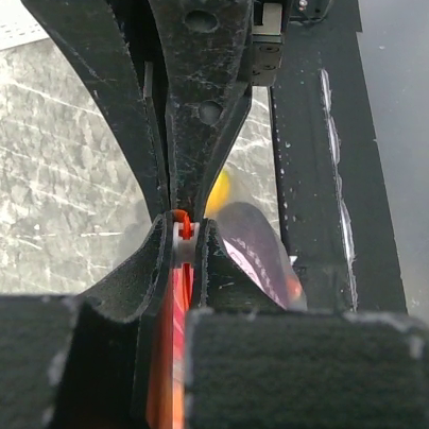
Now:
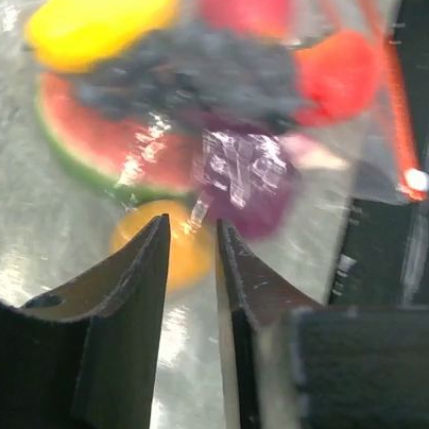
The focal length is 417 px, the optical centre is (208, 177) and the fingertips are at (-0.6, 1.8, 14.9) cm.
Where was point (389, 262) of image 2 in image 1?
[325, 246]
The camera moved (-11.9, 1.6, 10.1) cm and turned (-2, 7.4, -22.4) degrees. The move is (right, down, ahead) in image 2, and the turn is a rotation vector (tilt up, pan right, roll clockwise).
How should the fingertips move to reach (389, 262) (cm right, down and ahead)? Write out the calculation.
Match in image 1: (325, 246)
Lens distortion: small
Corrected for the turn = (325, 246) rotated by (2, -7.4, 22.4) degrees = (238, 258)
Disparity in x = 238 - 389 = -151 px
Pixels from centre = 238 - 208 = 30 px
Depth = (focal length * move right - pixels from centre * move ahead) / disparity = (417 * (-11.9) - 30 * 10.1) / (-151) = (-4962.3 - 303) / (-151) = -5265.3 / (-151) = 34.9 cm
Right of the camera = (x - centre x) * depth / focal length = (389 - 208) * 34.9 / 417 = 15.1 cm
Down from the camera = (y - centre y) * depth / focal length = (262 - 177) * 34.9 / 417 = 7.1 cm
From the fingertips = (right, down, depth) - fingertips = (15.1, 7.1, 34.9) - (-0.6, 1.8, 14.9) = (15.7, 5.3, 20.0) cm
Is that point where the fingertips would close? no
